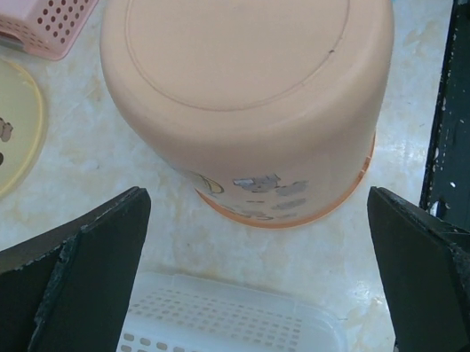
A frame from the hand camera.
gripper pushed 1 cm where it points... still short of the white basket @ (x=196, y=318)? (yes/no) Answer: Yes
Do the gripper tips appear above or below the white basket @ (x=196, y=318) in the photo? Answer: Above
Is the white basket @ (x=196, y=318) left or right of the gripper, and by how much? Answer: Left by 5.7 cm
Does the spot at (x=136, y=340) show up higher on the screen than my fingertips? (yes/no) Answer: No
